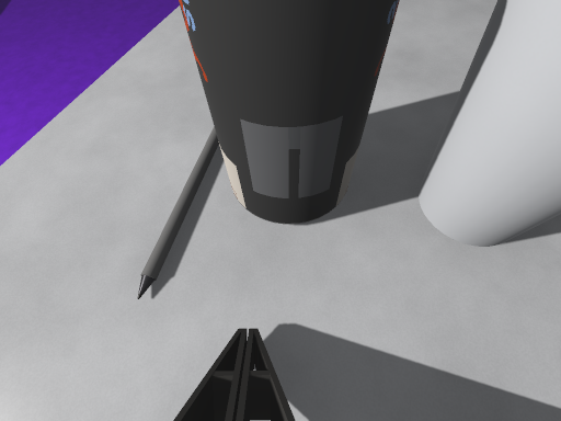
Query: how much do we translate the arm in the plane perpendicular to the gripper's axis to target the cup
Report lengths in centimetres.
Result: right 8.2, then up 8.1
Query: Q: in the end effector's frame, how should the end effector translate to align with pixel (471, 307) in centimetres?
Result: right 9.6, then up 0.8
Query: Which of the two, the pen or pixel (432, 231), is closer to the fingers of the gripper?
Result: pen
